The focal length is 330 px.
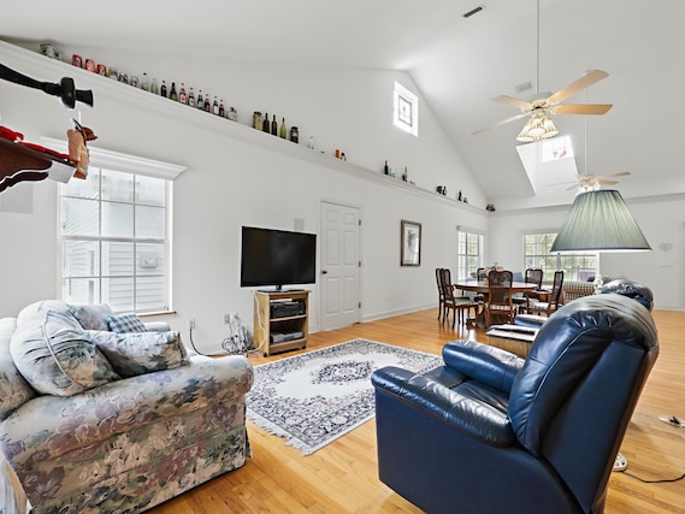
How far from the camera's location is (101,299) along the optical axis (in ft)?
10.5

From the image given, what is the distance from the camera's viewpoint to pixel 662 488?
163cm

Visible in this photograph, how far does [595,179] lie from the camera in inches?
201

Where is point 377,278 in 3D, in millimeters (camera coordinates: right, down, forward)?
(663, 403, 6110)

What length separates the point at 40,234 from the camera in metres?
2.86

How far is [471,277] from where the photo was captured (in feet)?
28.4

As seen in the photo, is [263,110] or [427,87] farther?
[427,87]

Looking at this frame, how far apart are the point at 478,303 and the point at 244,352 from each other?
3.65 metres

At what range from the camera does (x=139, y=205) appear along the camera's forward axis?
341cm

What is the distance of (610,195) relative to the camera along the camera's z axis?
187 cm

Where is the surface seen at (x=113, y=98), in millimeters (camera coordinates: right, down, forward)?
(-2165, -1509, 3192)

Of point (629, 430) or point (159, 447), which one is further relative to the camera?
point (629, 430)

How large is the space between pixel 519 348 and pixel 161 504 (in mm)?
2315

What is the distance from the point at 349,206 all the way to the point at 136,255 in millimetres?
3167

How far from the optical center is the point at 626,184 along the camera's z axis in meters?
7.36

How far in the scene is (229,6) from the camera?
2.87 m

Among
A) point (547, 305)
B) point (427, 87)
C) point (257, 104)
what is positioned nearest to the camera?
point (257, 104)

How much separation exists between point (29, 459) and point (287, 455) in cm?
118

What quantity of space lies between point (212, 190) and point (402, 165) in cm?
400

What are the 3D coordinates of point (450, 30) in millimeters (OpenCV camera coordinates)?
(1546, -3214, 4615)

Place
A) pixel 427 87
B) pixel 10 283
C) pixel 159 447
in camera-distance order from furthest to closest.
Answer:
pixel 427 87
pixel 10 283
pixel 159 447

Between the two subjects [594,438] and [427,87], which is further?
[427,87]

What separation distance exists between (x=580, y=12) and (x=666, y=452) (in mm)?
5661
